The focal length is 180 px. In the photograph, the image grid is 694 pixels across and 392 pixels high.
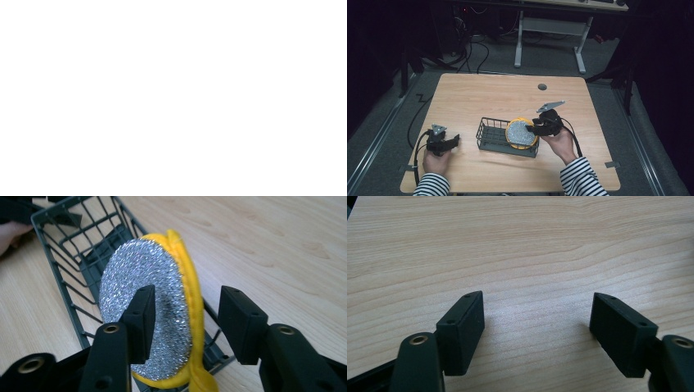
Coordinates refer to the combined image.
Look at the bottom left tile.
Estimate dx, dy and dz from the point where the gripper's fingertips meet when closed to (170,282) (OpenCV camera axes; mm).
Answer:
(-11, -14, 1)

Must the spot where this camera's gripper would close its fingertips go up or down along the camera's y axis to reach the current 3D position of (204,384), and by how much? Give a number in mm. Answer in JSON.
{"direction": "down", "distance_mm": 49}

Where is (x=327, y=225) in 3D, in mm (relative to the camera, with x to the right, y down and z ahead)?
(238, -106, 272)

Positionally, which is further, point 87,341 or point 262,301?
point 262,301

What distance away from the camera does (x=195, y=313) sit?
110 millimetres

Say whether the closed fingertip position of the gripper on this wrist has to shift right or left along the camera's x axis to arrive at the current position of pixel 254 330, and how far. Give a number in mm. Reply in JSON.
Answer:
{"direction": "right", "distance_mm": 24}

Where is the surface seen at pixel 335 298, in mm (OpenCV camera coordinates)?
(206, 6, 224)

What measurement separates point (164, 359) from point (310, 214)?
0.33 metres

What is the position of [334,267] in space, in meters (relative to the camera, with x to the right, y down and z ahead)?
(0.221, -0.036, 0.242)

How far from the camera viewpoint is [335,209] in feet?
0.93

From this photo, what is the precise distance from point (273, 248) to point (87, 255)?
0.906 ft

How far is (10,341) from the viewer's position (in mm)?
246

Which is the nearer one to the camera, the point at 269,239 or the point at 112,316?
the point at 112,316

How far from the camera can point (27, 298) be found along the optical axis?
272mm

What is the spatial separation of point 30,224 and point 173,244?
0.911 ft

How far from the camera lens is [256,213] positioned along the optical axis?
0.30 meters

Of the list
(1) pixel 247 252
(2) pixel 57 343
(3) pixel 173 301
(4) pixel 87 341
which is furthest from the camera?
(1) pixel 247 252

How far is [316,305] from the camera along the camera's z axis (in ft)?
0.73

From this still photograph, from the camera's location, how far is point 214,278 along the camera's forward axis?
0.25 meters

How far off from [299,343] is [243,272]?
0.672ft

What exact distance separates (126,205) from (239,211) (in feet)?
0.68

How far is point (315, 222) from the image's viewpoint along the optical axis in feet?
0.91

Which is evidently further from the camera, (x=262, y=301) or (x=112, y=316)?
(x=262, y=301)

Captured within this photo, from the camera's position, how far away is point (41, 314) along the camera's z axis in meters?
0.26

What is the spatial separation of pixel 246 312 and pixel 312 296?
21.4cm

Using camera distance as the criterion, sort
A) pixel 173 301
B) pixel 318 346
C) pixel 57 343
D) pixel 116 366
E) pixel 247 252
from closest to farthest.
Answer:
pixel 116 366 < pixel 173 301 < pixel 318 346 < pixel 57 343 < pixel 247 252

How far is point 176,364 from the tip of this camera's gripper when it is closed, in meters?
0.04
